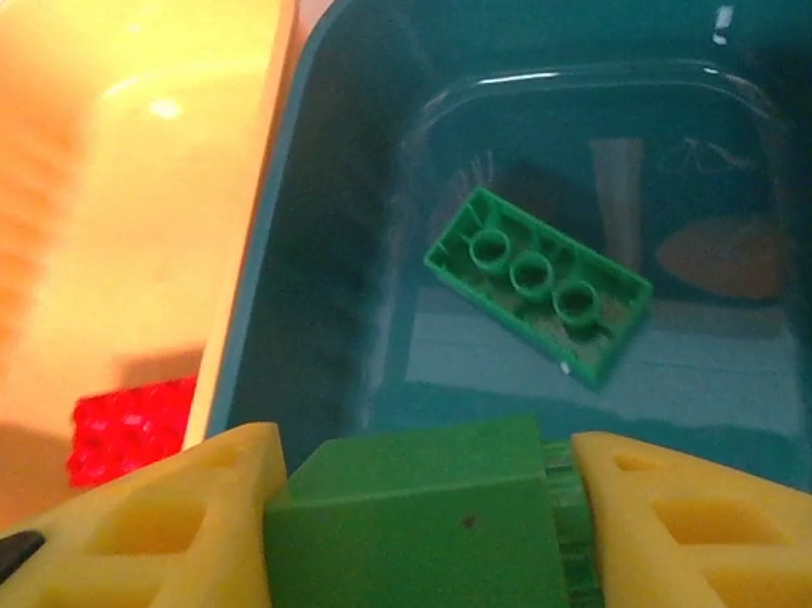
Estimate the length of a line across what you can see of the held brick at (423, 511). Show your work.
Actual size ≈ 3.4 cm
Edges: (266, 511), (588, 511)
Apparent size = 588 - 266 = 322 px
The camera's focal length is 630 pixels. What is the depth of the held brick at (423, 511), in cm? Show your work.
Distance from the camera = focal length * actual size / apparent size = 630 * 3.4 / 322 = 6.7 cm
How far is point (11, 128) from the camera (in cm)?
28.0
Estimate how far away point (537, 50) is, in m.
0.230
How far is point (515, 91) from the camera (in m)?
0.241
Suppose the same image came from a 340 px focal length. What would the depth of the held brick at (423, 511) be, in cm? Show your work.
Distance from the camera = focal length * actual size / apparent size = 340 * 3.4 / 322 = 3.6 cm
